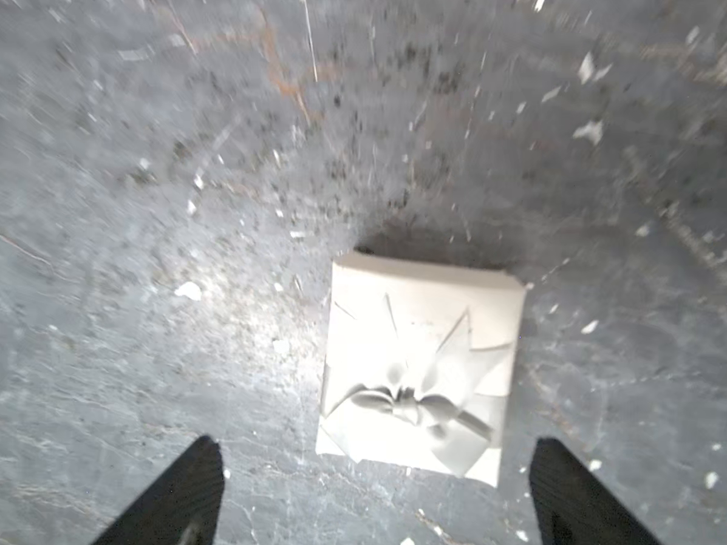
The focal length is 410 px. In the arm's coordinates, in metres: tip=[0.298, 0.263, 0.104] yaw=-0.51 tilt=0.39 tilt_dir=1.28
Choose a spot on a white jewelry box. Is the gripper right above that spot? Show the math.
White jewelry box: pixel (422, 363)
Where the gripper would land: (412, 360)
Offset right in the picture ≈ 0.003 m
Offset up in the picture ≈ -0.001 m
Picture right, in the arm's axes = (cos(yaw), sin(yaw)) = (cos(-0.51), sin(-0.51)) = (0.873, -0.488)
Picture up, in the arm's axes = (-sin(yaw), cos(yaw)) = (0.488, 0.873)
Move = offset right × picture right + offset up × picture up = 0.003 × (0.873, -0.488) + (-0.001) × (0.488, 0.873) = (0.002, -0.002) m
New position = tip + move = (0.298, 0.263) + (0.002, -0.002) = (0.300, 0.261) m
Distance to move = √(0.002² + (-0.002)²) = 0.003 m
Lined up (within 0.02 m)? 0.003 < 0.02, so yes
